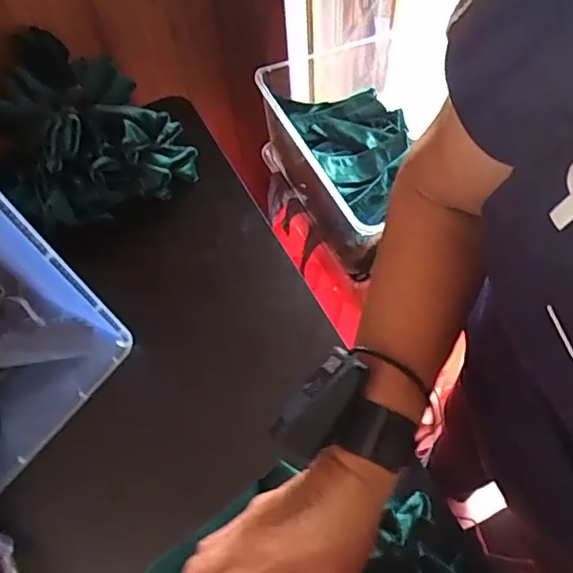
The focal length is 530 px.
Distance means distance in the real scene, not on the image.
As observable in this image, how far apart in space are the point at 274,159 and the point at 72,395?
481 mm

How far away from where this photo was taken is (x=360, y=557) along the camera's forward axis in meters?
0.317

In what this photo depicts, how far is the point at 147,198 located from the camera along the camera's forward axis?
24.74 inches

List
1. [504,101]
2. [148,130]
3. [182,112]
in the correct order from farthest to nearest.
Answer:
1. [182,112]
2. [148,130]
3. [504,101]

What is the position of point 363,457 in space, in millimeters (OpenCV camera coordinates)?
(50, 111, 339)

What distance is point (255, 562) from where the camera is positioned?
0.312 m

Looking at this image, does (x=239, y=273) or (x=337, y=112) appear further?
(x=337, y=112)

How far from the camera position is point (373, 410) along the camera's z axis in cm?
34.5

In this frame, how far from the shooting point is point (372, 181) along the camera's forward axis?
757mm

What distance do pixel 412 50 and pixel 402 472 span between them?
1051mm

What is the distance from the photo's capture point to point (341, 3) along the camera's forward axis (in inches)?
36.49

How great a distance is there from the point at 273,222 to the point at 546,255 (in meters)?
0.586

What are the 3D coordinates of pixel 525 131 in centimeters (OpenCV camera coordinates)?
(13.9, -9.0, 31.1)

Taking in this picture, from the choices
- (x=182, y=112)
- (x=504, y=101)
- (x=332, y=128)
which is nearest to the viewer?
(x=504, y=101)

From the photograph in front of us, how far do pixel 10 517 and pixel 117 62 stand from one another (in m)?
0.575

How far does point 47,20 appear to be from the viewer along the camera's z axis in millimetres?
655

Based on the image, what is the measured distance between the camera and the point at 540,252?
35.0 cm

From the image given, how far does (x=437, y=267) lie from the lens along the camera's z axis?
0.352 meters

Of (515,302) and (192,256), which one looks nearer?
(515,302)

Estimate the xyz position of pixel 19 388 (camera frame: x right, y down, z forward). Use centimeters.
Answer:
(-25.9, 10.0, 52.3)

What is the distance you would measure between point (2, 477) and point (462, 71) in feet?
1.622

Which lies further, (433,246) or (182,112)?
(182,112)

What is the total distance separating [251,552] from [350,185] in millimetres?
531
